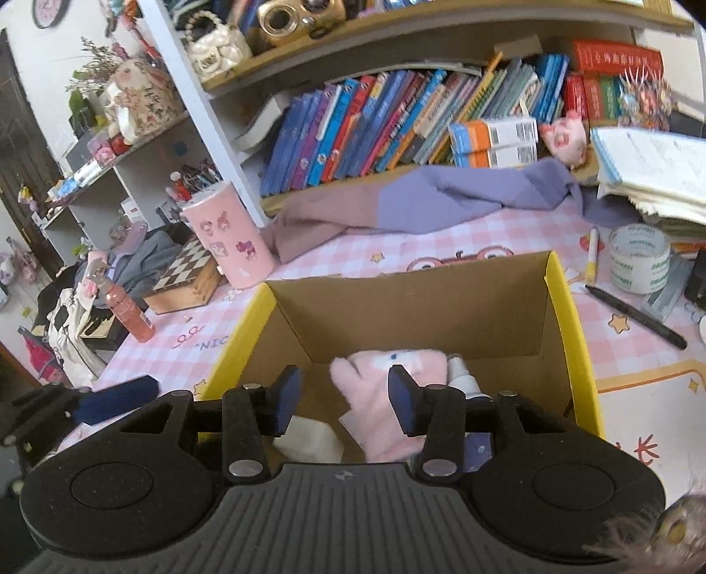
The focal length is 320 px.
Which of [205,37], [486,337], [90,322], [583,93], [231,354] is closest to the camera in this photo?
[231,354]

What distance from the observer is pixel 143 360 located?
0.481m

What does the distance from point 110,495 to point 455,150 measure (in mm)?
580

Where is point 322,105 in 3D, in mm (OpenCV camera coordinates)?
(-34, -353, 547)

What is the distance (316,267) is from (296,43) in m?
0.369

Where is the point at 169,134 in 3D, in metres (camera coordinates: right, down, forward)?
(-0.558, -0.518, 0.875)

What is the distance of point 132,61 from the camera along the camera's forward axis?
44.8 cm

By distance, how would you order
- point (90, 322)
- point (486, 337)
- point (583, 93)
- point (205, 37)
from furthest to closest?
point (90, 322)
point (205, 37)
point (583, 93)
point (486, 337)

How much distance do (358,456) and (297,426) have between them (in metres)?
0.063

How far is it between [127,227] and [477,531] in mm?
1311

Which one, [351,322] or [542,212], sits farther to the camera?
[542,212]

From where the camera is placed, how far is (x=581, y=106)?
0.393m

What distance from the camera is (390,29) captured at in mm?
424

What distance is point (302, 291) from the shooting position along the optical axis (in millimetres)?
283

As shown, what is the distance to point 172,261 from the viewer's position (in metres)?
0.650

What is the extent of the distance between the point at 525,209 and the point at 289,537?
52.8cm

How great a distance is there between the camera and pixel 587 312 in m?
0.277

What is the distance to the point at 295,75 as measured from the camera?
0.646 metres

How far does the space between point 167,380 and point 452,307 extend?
15.64 inches

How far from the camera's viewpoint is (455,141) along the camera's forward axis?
47.2 cm

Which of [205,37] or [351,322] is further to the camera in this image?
[205,37]

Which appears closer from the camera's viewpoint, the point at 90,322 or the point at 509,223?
the point at 509,223

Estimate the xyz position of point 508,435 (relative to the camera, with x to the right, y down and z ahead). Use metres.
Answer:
(0.039, 0.033, 0.064)
